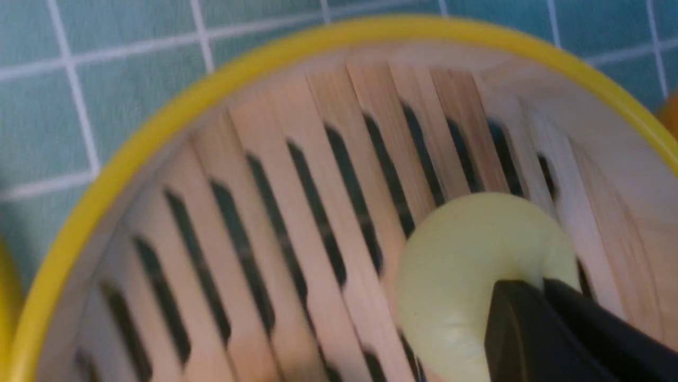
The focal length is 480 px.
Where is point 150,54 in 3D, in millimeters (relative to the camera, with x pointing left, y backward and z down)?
(71, -179, -53)

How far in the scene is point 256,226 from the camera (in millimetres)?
166

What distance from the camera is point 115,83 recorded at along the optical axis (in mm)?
176

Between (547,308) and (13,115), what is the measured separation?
18.0 centimetres

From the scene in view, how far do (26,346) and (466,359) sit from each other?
4.45 inches

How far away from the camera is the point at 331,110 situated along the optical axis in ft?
0.55

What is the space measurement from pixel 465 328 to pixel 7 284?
150 mm

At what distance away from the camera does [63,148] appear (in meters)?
0.17

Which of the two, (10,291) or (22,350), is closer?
(22,350)

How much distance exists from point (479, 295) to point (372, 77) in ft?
0.29

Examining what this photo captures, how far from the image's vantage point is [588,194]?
7.49 inches

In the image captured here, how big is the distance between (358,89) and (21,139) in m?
0.12

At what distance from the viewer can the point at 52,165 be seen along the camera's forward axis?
17.2 cm

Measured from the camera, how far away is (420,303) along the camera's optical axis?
0.399 ft

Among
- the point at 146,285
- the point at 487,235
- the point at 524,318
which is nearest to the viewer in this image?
the point at 524,318

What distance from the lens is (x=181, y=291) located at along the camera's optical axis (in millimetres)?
161

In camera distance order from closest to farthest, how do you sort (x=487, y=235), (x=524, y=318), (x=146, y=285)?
(x=524, y=318)
(x=487, y=235)
(x=146, y=285)

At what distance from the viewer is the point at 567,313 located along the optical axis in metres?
0.10

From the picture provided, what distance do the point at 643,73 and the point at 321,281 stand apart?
18.2 centimetres

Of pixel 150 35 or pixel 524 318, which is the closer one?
pixel 524 318

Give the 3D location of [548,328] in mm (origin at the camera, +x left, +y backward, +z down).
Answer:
(-40, -94, 26)

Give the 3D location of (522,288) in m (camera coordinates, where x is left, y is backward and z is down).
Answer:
(-0.041, -0.109, 0.021)

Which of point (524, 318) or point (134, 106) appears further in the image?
point (134, 106)
